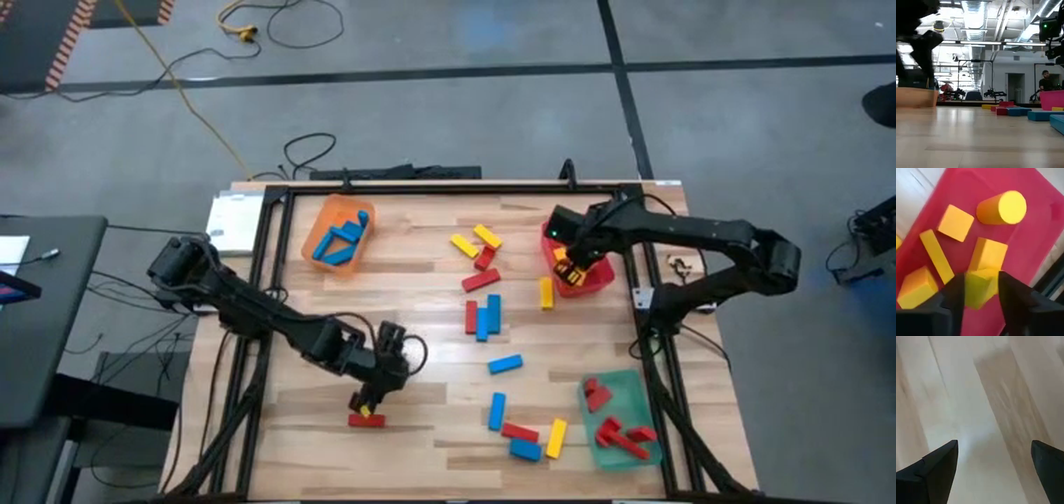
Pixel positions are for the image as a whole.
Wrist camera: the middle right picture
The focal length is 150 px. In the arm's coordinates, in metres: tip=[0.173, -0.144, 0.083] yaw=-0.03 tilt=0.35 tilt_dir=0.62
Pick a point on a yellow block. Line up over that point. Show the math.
Yellow block: pixel (978, 288)
Going straight down, the gripper lands at: (980, 278)
Offset right in the picture ≈ -0.004 m
Offset up in the picture ≈ -0.005 m
Picture right, in the arm's axes = (cos(yaw), sin(yaw)) = (cos(-0.03), sin(-0.03)) = (1.000, -0.030)
Picture up, in the arm's axes = (-sin(yaw), cos(yaw)) = (0.030, 1.000)
Move = offset right × picture right + offset up × picture up = -0.004 × (1.000, -0.030) + (-0.005) × (0.030, 1.000) = (-0.004, -0.005) m
New position = tip + move = (0.173, -0.144) + (-0.004, -0.005) = (0.169, -0.149) m
Length of the move = √((-0.004)² + (-0.005)²) = 0.006 m
Lined up before the move (within 0.02 m)? 0.006 < 0.02, so yes
